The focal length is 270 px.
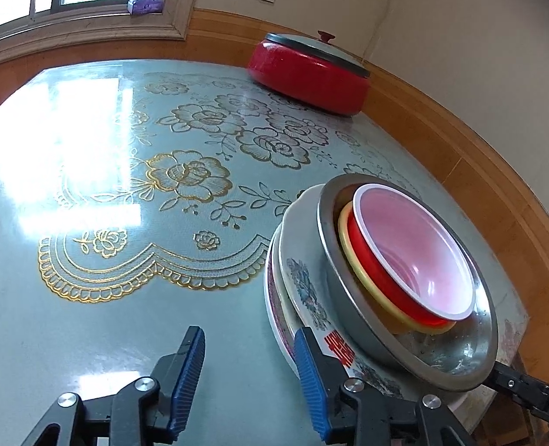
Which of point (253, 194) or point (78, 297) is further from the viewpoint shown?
point (253, 194)

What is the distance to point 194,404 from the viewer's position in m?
0.12

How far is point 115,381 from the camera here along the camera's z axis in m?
0.11

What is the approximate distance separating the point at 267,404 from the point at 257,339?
1.76 inches

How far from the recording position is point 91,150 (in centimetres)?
24.8

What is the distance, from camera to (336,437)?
0.06m

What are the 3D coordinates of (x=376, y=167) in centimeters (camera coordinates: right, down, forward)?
(18.9, -10.7, 46.7)

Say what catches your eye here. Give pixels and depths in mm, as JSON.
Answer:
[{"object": "red bowl", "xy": [384, 275], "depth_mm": 130}, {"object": "yellow bowl", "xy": [361, 273], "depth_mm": 135}, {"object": "round desk", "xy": [77, 307], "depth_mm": 132}, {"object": "steel basin", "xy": [447, 351], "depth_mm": 145}, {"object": "red lidded pot", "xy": [307, 81], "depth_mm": 560}]

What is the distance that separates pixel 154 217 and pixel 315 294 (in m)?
0.15

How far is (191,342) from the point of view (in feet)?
0.32

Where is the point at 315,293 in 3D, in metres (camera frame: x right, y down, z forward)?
(0.023, 0.038, 0.139)

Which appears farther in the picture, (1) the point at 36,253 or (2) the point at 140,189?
(2) the point at 140,189

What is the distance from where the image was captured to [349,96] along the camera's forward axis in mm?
601

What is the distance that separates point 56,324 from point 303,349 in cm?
15.2

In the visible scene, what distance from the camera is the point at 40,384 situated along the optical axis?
87 millimetres

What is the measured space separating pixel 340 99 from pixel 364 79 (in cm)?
10.5

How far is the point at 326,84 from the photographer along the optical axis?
567 mm
